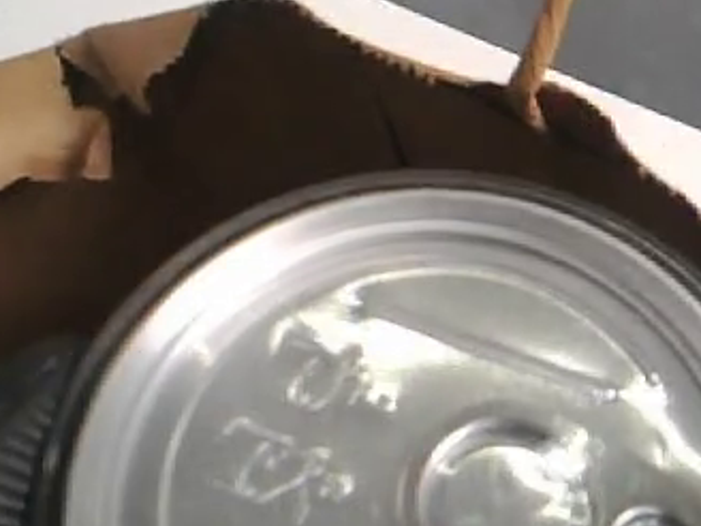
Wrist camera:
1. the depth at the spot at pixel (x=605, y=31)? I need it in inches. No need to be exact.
Estimated at 30in.
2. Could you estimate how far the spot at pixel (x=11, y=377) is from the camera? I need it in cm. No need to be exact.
Roughly 11cm.
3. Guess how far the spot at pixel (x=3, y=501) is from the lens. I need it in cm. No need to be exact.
Roughly 10cm.
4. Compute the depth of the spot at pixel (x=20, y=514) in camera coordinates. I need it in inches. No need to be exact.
The depth is 4in.
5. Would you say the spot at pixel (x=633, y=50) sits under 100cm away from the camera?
yes
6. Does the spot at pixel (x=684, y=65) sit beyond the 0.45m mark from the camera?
yes
